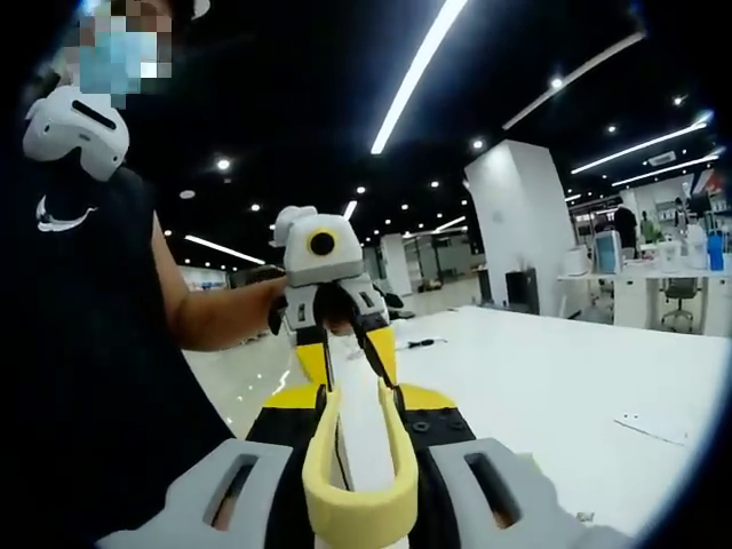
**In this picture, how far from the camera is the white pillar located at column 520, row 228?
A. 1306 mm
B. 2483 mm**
B

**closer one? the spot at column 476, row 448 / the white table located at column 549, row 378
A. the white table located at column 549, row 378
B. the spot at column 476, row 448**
B

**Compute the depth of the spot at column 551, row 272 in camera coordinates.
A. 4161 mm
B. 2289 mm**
B

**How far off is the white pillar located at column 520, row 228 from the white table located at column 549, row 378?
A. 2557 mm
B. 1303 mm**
A

